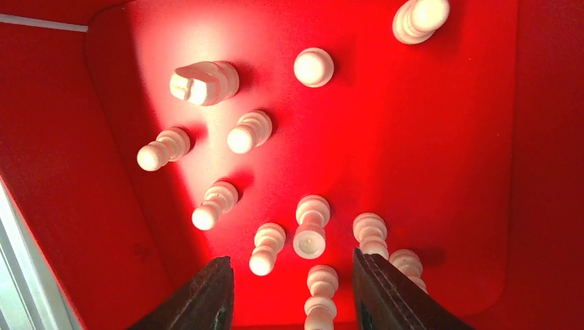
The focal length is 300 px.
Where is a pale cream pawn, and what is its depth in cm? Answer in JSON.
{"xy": [164, 150], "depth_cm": 12.6}
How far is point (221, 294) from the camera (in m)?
0.082
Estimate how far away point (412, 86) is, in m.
0.123
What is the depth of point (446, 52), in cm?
11.7
